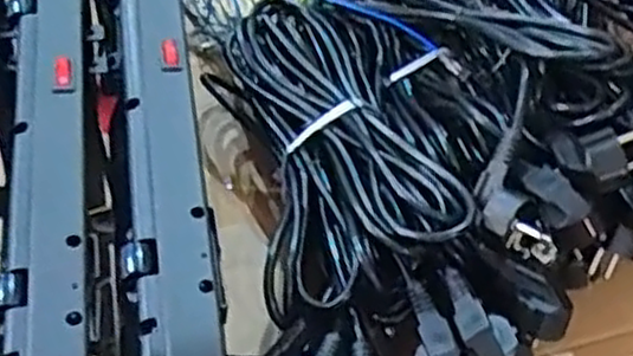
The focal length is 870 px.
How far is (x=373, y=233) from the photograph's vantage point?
0.542 metres

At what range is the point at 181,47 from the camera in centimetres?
57.7

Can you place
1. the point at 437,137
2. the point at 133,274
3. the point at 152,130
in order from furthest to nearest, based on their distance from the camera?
the point at 437,137 > the point at 152,130 > the point at 133,274

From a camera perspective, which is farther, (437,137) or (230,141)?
(230,141)

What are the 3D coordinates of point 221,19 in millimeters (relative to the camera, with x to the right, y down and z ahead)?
(-77, -129, 733)

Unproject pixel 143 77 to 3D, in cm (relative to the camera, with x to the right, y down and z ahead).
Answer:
(-10.8, -6.3, 56.6)

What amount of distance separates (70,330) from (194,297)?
0.211 feet

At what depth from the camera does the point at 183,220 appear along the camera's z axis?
0.492m

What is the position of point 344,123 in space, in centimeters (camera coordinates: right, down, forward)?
(1.9, -3.6, 58.6)

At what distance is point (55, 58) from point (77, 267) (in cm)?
16.1

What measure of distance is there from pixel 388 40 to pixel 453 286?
0.225 metres

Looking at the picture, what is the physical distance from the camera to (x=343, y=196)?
22.37 inches

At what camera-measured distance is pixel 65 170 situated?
1.730ft

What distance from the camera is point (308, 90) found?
24.16 inches

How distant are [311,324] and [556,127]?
195 mm

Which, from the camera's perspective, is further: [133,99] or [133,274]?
[133,99]

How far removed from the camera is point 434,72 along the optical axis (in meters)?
0.636

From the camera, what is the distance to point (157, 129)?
53.9cm

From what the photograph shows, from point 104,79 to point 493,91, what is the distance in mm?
368

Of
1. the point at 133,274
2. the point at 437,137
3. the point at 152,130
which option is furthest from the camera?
the point at 437,137

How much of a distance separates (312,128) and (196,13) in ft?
0.684

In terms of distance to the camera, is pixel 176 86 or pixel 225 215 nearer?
pixel 176 86

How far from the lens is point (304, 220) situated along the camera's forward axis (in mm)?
567
